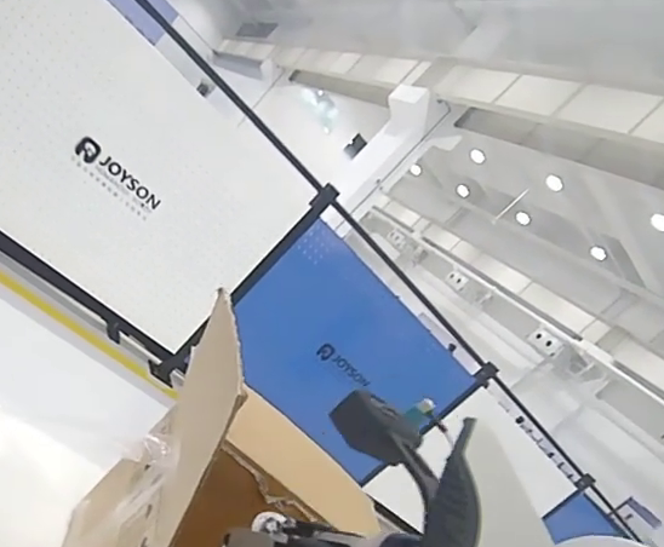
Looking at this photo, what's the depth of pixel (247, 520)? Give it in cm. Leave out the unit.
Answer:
54.6
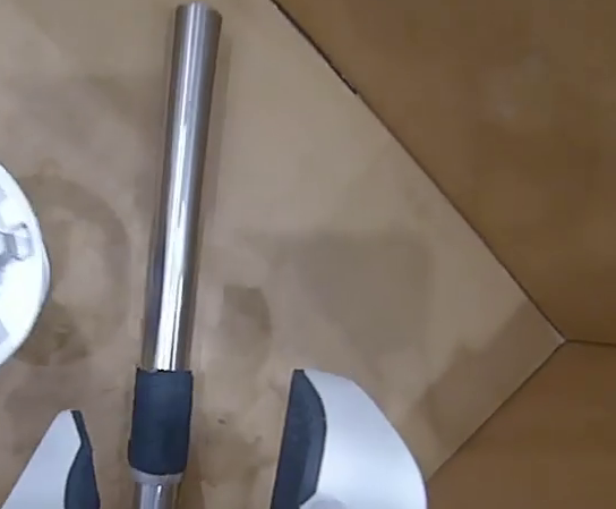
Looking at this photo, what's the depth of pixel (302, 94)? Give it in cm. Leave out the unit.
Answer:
20.1
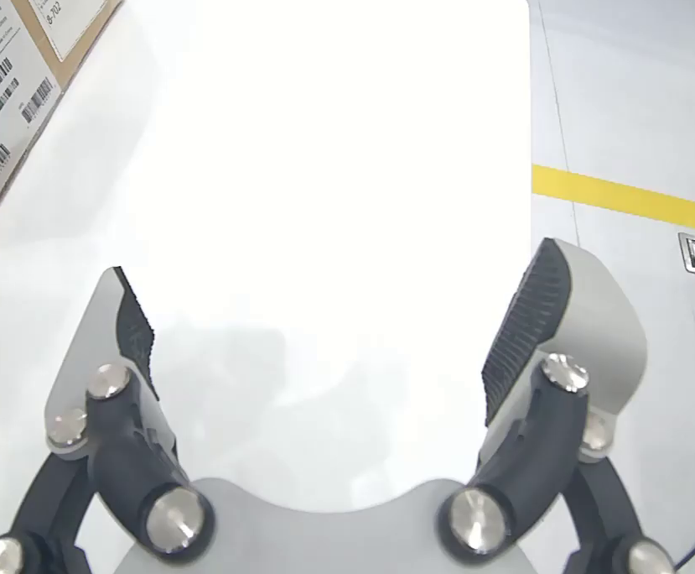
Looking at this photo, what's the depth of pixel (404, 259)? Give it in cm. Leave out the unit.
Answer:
26.1
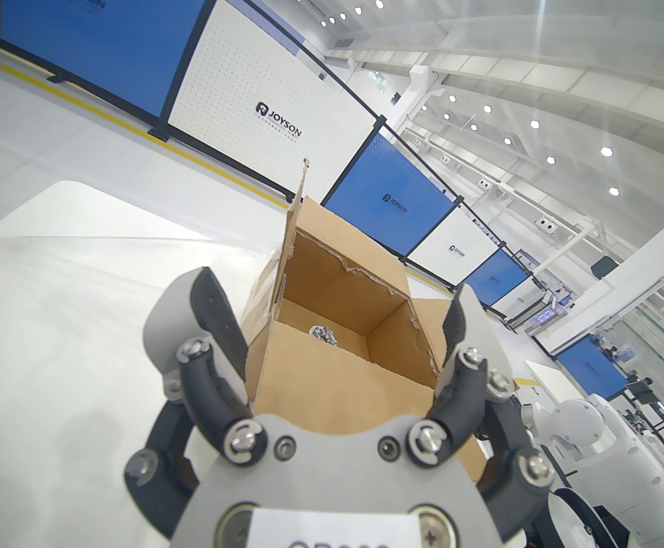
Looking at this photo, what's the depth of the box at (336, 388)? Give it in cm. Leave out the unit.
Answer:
24.0
